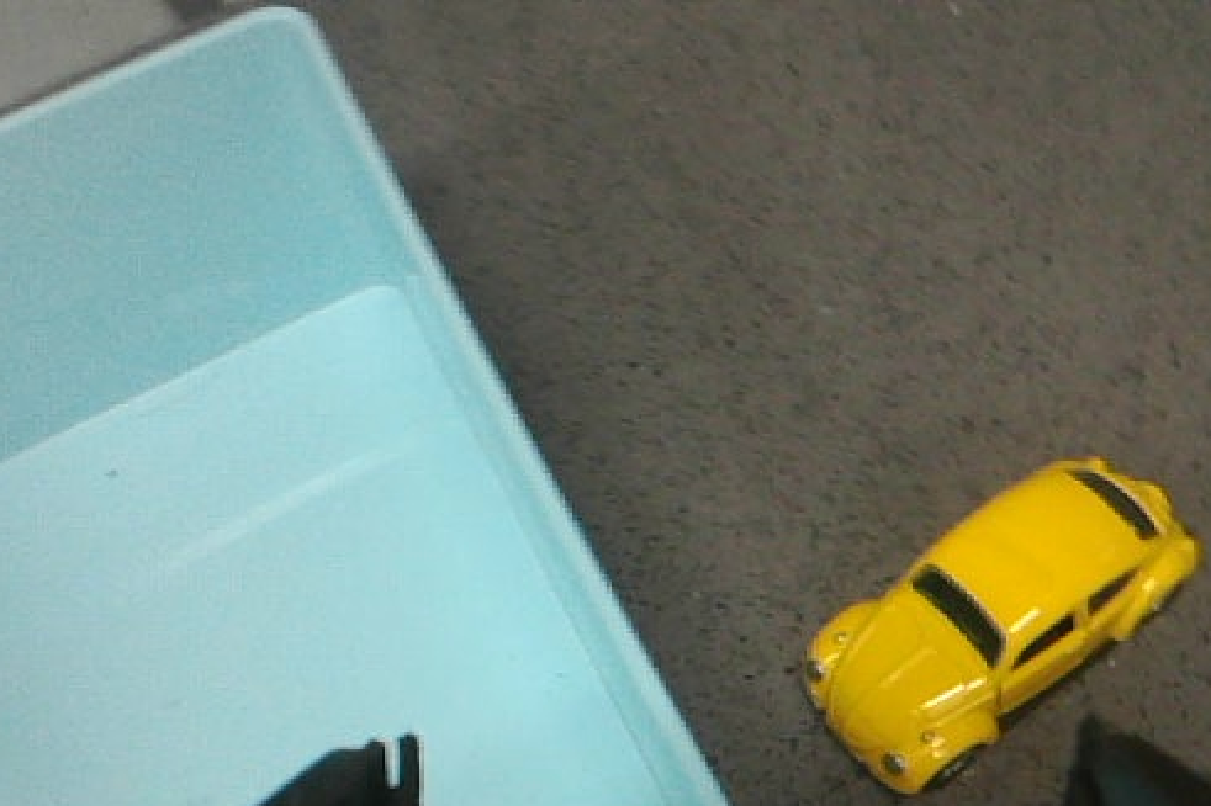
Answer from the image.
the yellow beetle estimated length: 11 cm.
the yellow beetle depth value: 29 cm.
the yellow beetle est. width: 5 cm.
